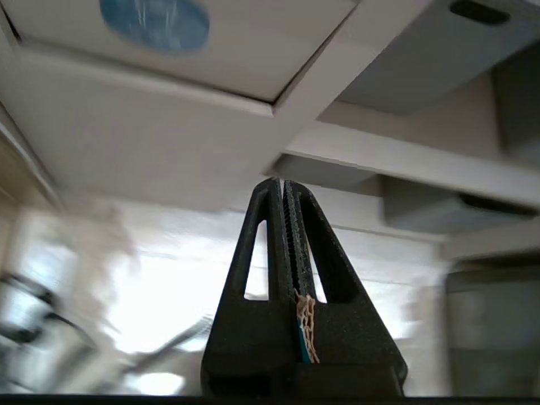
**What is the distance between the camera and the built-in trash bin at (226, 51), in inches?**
15.1

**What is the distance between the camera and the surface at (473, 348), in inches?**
41.4

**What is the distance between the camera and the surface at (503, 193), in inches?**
30.3

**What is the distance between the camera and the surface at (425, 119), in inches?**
29.0

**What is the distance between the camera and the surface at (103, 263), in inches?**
34.8

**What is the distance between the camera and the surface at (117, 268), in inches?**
35.1

